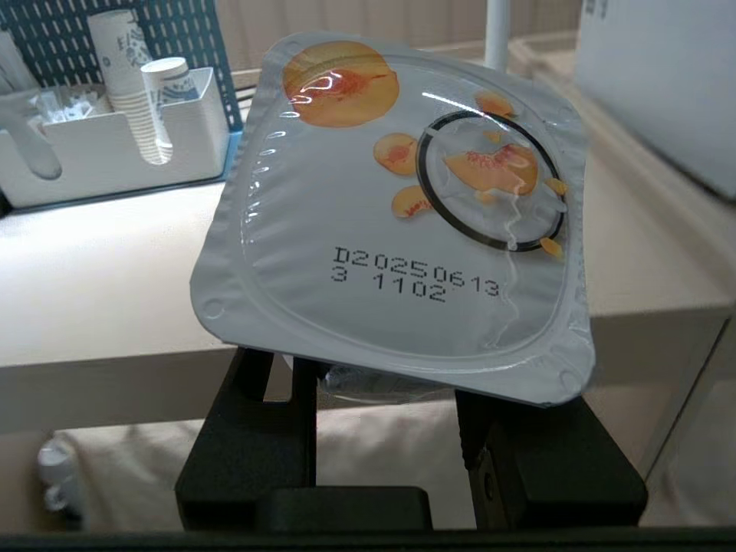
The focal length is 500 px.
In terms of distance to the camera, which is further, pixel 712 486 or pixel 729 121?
pixel 712 486

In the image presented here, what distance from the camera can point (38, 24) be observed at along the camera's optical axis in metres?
0.608

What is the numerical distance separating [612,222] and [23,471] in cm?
81.7

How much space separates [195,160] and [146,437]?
1.330 feet

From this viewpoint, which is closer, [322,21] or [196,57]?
[196,57]

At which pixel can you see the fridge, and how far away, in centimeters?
(696, 85), 49.7 centimeters

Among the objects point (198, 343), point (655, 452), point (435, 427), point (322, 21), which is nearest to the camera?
point (198, 343)

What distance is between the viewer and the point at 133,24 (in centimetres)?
58.6

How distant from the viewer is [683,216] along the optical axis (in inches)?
17.54

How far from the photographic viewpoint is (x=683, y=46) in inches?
19.83

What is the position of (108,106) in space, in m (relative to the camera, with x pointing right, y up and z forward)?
(-0.330, 0.215, 0.615)

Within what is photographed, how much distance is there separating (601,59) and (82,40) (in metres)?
0.661

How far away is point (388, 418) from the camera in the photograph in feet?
2.253

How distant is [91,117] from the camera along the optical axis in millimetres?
555

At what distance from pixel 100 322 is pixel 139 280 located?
0.192 feet

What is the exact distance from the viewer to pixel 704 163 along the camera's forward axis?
1.645ft

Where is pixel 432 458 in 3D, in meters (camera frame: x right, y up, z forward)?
(0.086, -0.248, 0.683)

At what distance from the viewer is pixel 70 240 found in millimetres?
546

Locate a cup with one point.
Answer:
(393, 207)
